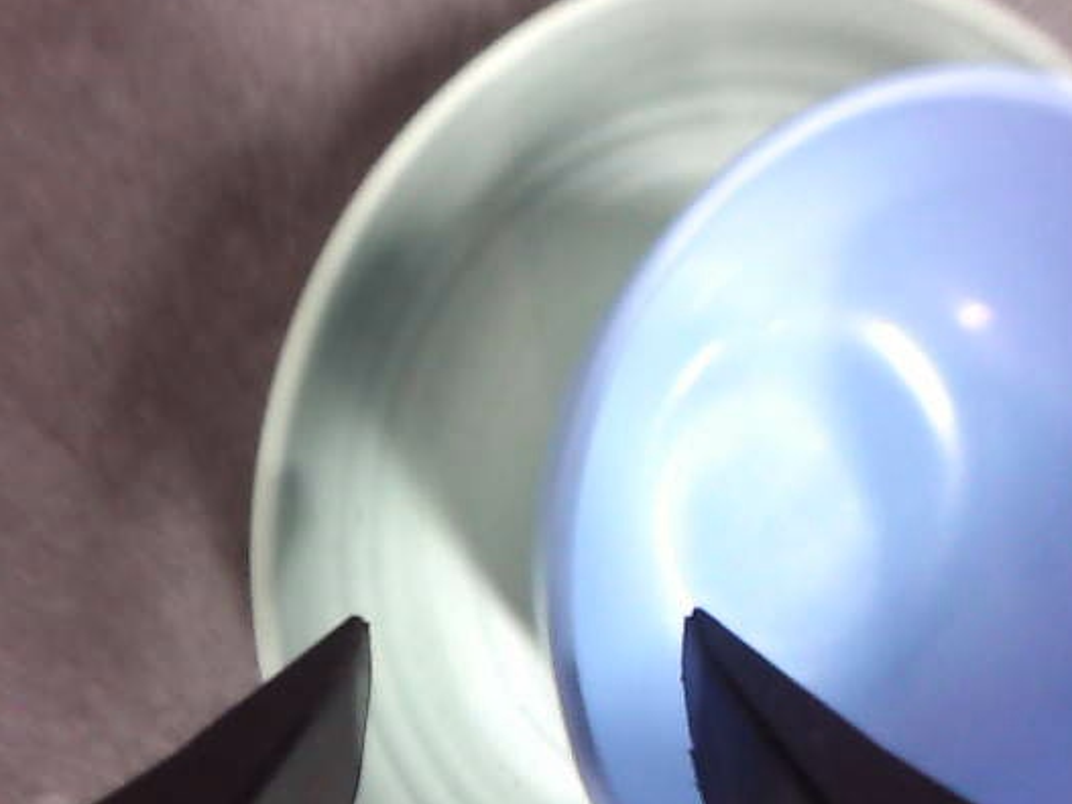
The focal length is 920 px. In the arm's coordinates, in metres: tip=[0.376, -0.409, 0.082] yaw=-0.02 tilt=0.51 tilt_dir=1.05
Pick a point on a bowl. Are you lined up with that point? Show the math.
Bowl: pixel (881, 481)
Going straight down, the gripper lands at: (470, 602)
Error right in the image ≈ 0.082 m
Error up in the image ≈ 0.022 m
Image right, in the arm's axes = (cos(yaw), sin(yaw)) = (cos(-0.02), sin(-0.02)) = (1.000, -0.020)
Image up, in the arm's axes = (-sin(yaw), cos(yaw)) = (0.020, 1.000)
Move = error right × image right + error up × image up = 0.082 × (1.000, -0.020) + 0.022 × (0.020, 1.000) = (0.082, 0.020) m
New position = tip + move = (0.376, -0.409) + (0.082, 0.020) = (0.458, -0.389) m
Length of the move = √(0.082² + 0.020²) = 0.084 m
Lined up (within 0.02 m)? 0.084 ≥ 0.02, so no
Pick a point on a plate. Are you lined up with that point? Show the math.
Plate: pixel (456, 397)
Going straight down, the gripper lands at: (470, 602)
Error right in the image ≈ -0.004 m
Error up in the image ≈ 0.037 m
Image right, in the arm's axes = (cos(yaw), sin(yaw)) = (cos(-0.02), sin(-0.02)) = (1.000, -0.020)
Image up, in the arm's axes = (-sin(yaw), cos(yaw)) = (0.020, 1.000)
Move = error right × image right + error up × image up = -0.004 × (1.000, -0.020) + 0.037 × (0.020, 1.000) = (-0.003, 0.037) m
New position = tip + move = (0.376, -0.409) + (-0.003, 0.037) = (0.373, -0.372) m
Length of the move = √((-0.003)² + 0.037²) = 0.037 m
Lined up (within 0.02 m)? 0.037 ≥ 0.02, so no
